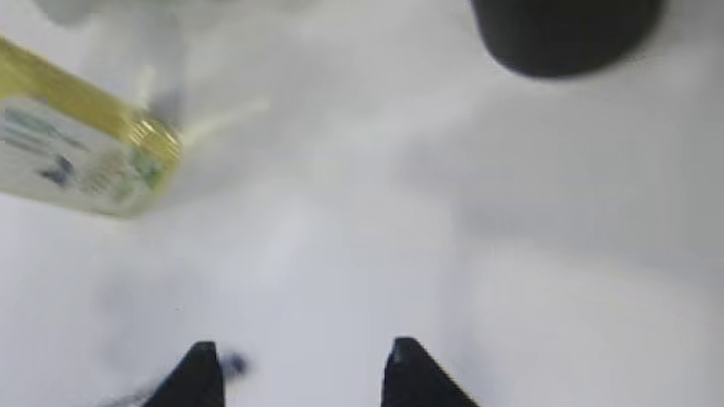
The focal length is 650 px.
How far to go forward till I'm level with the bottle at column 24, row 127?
16.7 centimeters in the pointing direction.
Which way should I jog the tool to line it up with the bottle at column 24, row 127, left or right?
Pretty sure it's left.
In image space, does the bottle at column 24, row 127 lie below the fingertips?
No.
